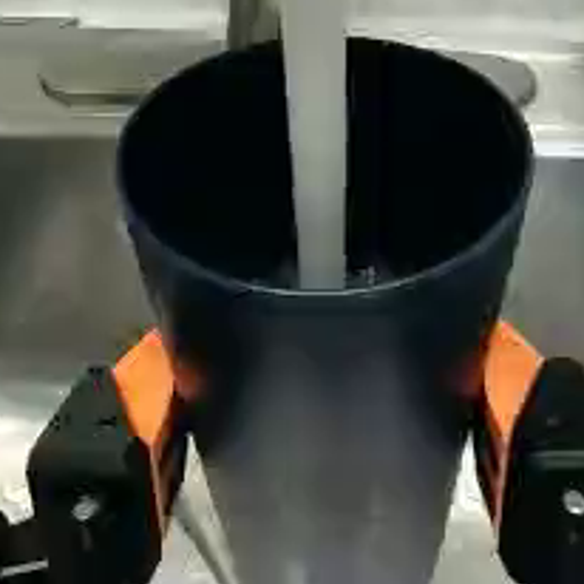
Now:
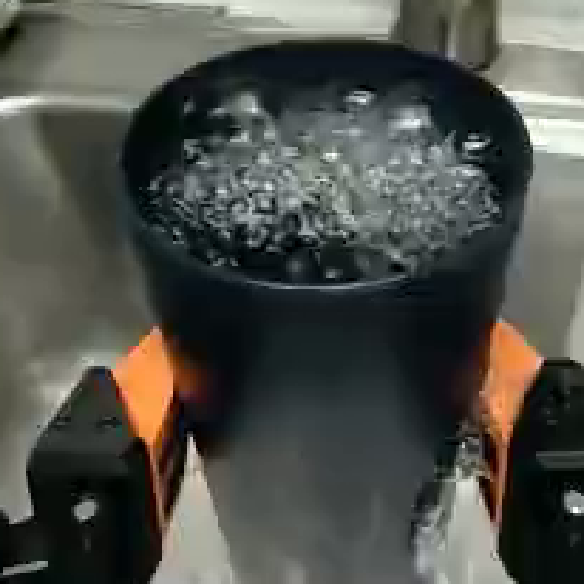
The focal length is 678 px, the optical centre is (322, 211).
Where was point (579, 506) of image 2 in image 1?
on the gripper
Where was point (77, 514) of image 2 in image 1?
on the gripper
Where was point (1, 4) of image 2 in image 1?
out of view
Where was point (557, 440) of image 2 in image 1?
on the gripper
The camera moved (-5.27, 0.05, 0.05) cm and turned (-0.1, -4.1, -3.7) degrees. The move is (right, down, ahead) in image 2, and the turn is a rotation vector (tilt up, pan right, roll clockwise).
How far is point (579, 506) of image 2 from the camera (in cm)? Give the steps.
In image 1: it moves with the camera, so can't triangulate
Depth by eye ~ 12.1 cm
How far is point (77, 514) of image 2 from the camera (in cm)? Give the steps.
In image 1: it moves with the camera, so can't triangulate
Depth by eye ~ 12.0 cm
